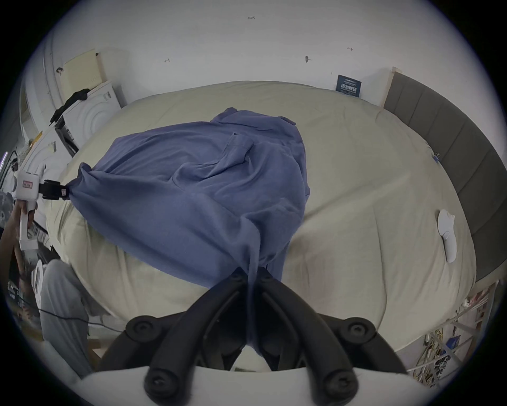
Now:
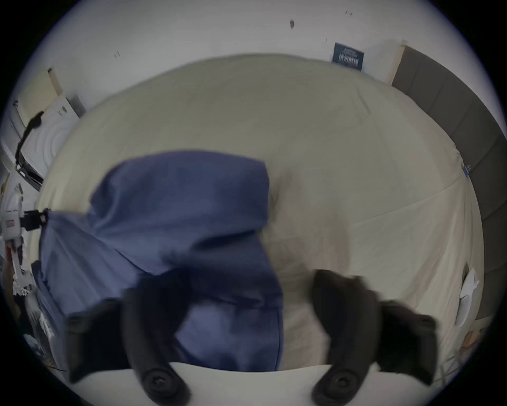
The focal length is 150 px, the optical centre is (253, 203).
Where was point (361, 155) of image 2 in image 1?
[334, 134]
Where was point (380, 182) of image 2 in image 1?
[343, 143]
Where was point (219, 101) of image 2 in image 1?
[266, 113]
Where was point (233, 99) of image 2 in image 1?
[273, 112]
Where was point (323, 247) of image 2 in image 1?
[313, 155]
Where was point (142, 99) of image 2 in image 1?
[215, 106]
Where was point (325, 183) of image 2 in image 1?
[313, 140]
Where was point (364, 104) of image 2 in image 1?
[345, 116]
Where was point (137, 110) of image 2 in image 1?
[216, 110]
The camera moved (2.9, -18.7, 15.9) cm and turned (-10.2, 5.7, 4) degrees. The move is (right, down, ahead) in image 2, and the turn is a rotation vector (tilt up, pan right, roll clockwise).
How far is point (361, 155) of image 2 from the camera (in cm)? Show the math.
Match in image 1: (334, 134)
Lens distortion: too large to triangulate
Depth by eye ≈ 14.5 cm
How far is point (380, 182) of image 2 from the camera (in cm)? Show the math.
Match in image 1: (343, 143)
Lens distortion: too large to triangulate
Depth by eye ≈ 13.1 cm
